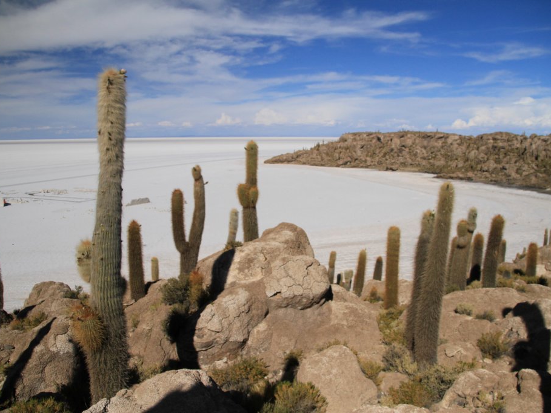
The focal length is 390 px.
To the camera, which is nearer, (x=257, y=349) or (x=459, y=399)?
(x=459, y=399)

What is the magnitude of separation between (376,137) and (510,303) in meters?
65.9

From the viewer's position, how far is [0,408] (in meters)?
6.07

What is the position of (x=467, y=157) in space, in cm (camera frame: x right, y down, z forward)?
(2848, -724, 5781)

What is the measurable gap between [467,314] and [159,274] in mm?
11843

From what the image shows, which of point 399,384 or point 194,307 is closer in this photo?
point 399,384

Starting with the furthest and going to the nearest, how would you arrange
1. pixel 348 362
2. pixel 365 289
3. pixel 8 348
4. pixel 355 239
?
pixel 355 239 → pixel 365 289 → pixel 8 348 → pixel 348 362

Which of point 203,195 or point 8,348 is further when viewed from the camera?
point 203,195

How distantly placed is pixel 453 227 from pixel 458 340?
59.1ft

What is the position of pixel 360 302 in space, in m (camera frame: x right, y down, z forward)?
(2.24, 2.52, 10.25)

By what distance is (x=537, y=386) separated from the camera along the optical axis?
5350 mm

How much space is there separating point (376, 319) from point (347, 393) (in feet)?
10.3

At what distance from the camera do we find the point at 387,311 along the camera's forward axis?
9.81 m

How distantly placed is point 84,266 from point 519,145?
62625 mm

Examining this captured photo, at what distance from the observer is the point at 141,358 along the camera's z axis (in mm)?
7920

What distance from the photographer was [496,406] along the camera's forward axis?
17.3 ft

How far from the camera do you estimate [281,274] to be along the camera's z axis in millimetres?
8710

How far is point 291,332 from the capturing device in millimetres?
8378

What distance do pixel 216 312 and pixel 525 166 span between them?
52.9m

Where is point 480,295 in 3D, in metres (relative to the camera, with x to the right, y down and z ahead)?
(5.51, 2.39, 10.45)

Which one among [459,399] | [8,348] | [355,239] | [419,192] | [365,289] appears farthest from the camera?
[419,192]

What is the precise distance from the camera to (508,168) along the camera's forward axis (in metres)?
50.1

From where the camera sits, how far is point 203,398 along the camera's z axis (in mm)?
4605
